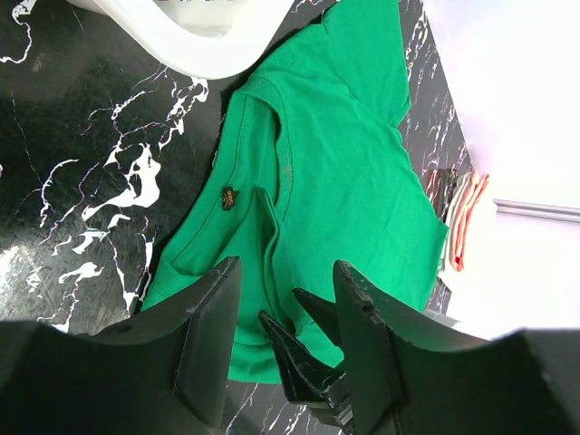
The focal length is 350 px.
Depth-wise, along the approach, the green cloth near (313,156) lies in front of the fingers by 19 cm.
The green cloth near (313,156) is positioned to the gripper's right.
